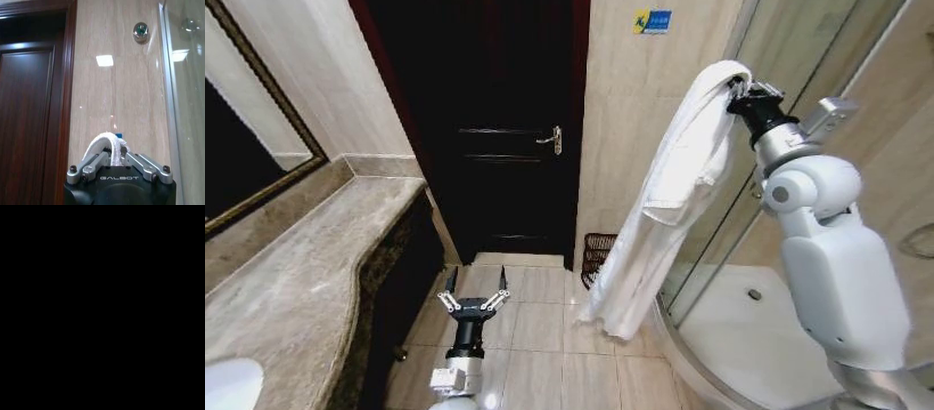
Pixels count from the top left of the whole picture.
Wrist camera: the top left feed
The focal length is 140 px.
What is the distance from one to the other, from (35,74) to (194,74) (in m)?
0.940

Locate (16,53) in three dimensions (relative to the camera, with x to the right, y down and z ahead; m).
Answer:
(-0.621, -0.263, 1.027)

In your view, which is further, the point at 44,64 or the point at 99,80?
the point at 44,64

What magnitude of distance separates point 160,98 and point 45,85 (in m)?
0.709

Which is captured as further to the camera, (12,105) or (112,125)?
(12,105)

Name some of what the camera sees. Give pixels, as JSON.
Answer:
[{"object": "towel", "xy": [103, 143]}]

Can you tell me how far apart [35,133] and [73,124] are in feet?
0.887

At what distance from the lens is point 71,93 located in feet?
2.655

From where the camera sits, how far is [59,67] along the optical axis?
0.933 metres

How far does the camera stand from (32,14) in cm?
96.8

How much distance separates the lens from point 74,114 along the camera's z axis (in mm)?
780

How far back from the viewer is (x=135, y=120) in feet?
2.314

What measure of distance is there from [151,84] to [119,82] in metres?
0.173

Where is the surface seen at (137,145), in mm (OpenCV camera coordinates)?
(170, 158, 673)

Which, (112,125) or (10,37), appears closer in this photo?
(112,125)

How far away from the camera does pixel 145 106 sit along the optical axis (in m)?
0.712

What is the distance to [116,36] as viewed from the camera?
85.6 centimetres

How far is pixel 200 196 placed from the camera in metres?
0.538
